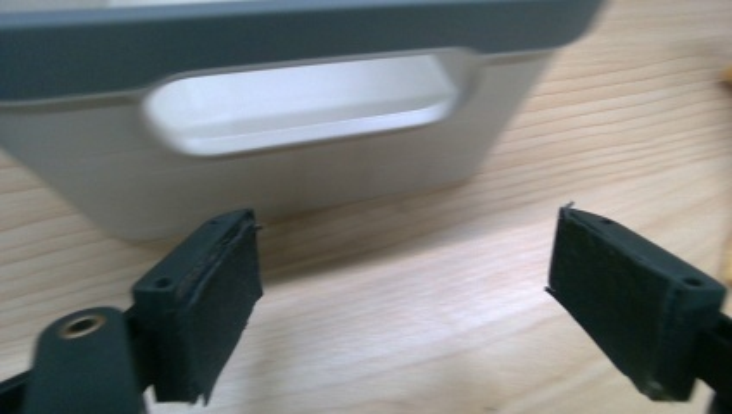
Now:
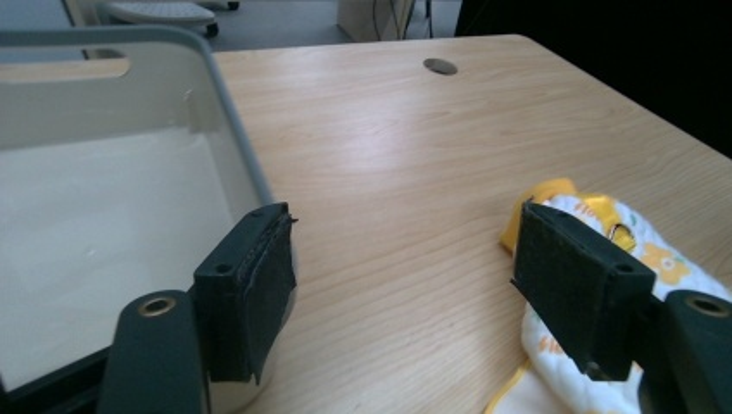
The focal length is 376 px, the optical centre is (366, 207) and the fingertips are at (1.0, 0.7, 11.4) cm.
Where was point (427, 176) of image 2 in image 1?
[618, 12]
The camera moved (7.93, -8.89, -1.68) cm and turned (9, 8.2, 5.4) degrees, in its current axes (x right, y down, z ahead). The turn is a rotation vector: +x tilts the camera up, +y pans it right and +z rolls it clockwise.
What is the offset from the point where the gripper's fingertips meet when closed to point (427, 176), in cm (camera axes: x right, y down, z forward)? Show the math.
Match in image 1: (618, 12)
Lens distortion: small
Corrected for the turn = (618, 12) rotated by (-9, -8.2, -5.4) degrees = (520, 76)
Parallax in y = 76 - 176 = -100 px
Pixels from centre = 76 - 207 = -131 px
Depth = (focal length * move down - pixels from centre * move ahead) / parallax = (376 * (-8.89) - (-131) * (-1.68)) / (-100) = (-3342.64 - 220.08) / (-100) = -3562.72 / (-100) = 35.6 cm
Right of the camera = (x - centre x) * depth / focal length = (427 - 366) * 35.6 / 376 = 5.8 cm
Down from the camera = (y - centre y) * depth / focal length = (176 - 207) * 35.6 / 376 = -2.9 cm
From the fingertips = (right, down, depth) - fingertips = (5.8, -2.9, 35.6) - (1.0, 0.7, 11.4) = (4.8, -3.6, 24.2) cm
If I closed now, would that point be between the fingertips? no
